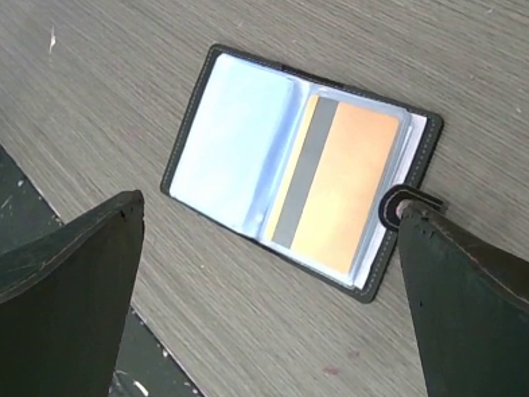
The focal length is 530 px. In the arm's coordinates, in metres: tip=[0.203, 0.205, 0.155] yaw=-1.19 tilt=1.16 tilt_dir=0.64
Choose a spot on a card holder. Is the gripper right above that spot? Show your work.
Card holder: at (290, 155)
Spot straight below the gripper: (407, 233)
Offset right in the picture ~ -0.062 m
Offset up in the picture ~ 0.044 m
Picture right, in the arm's axes = (cos(yaw), sin(yaw)) = (cos(-1.19), sin(-1.19)) = (0.372, -0.928)
Picture up, in the arm's axes = (-sin(yaw), cos(yaw)) = (0.928, 0.372)
Move = offset right * picture right + offset up * picture up = -0.062 * (0.372, -0.928) + 0.044 * (0.928, 0.372) = (0.018, 0.074) m
New position = tip + move = (0.203, 0.205) + (0.018, 0.074) = (0.221, 0.279) m
Length of the move = sqrt(0.018**2 + 0.074**2) = 0.076 m
Lined up (within 0.02 m)? 0.076 >= 0.02, so no
